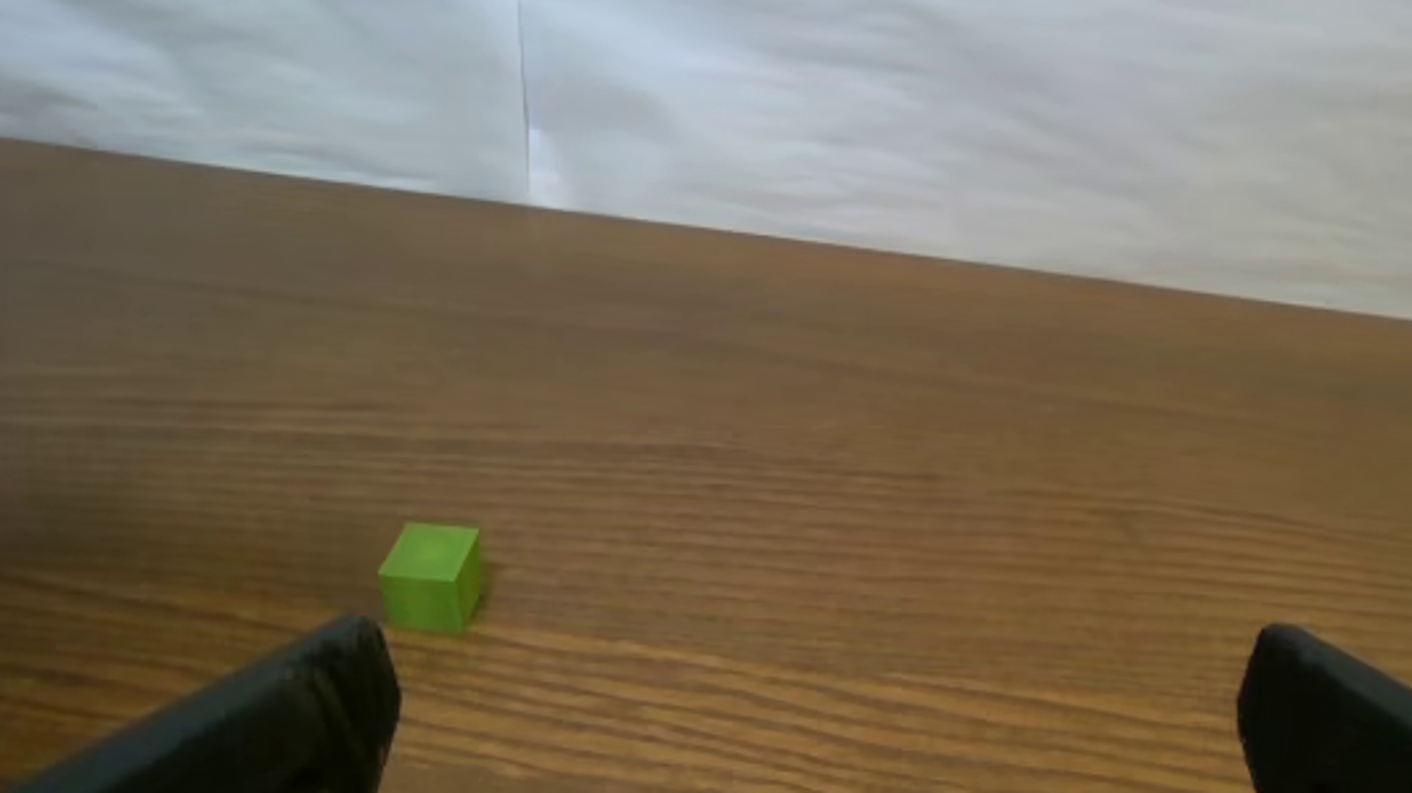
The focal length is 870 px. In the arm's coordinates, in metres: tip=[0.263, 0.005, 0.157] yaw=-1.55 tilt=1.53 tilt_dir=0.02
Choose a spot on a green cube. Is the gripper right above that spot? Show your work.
Green cube: at (429, 577)
Spot straight below the gripper: below the picture
Error right in the picture ≈ -0.121 m
Error up in the picture ≈ 0.153 m
Picture right, in the arm's axes = (cos(yaw), sin(yaw)) = (cos(-1.55), sin(-1.55)) = (0.021, -1.000)
Picture up, in the arm's axes = (-sin(yaw), cos(yaw)) = (1.000, 0.021)
Move = error right * picture right + error up * picture up = -0.121 * (0.021, -1.000) + 0.153 * (1.000, 0.021) = (0.150, 0.124) m
Goal = tip + move = (0.263, 0.005) + (0.150, 0.124) = (0.413, 0.129) m
Distance to move = sqrt(0.150^2 + 0.124^2) = 0.195 m
Lined up (within 0.02 m)? 0.195 >= 0.02, so no
